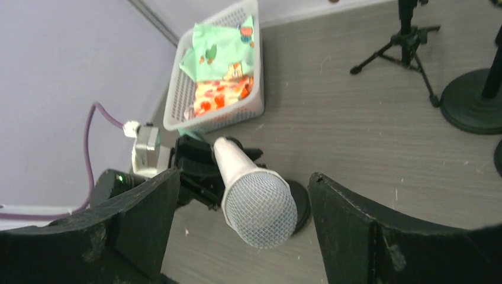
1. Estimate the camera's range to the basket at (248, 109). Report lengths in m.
0.557 m
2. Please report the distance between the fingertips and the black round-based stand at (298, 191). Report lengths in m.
0.347 m
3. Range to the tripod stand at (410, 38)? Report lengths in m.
0.402 m
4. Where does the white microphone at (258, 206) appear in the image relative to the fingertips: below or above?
Below
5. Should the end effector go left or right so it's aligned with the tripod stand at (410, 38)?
Right
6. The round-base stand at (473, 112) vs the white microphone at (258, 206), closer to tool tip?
The white microphone
